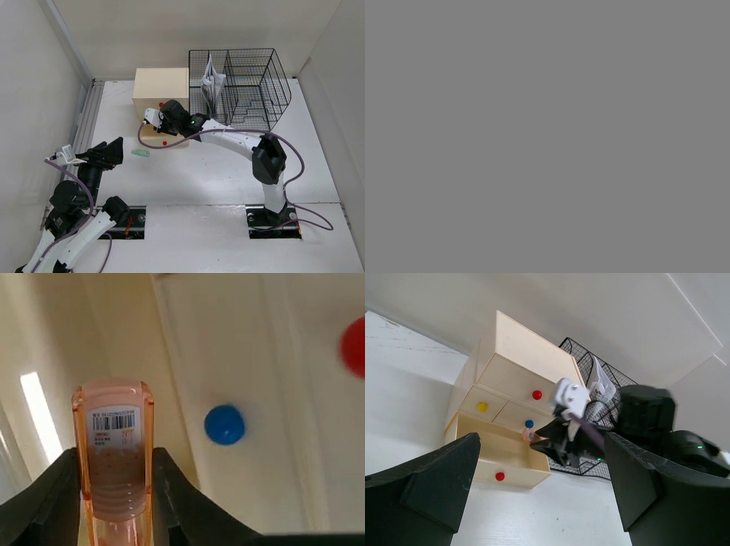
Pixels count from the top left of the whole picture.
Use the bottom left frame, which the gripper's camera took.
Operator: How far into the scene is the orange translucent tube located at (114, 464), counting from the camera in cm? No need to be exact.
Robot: 13 cm.
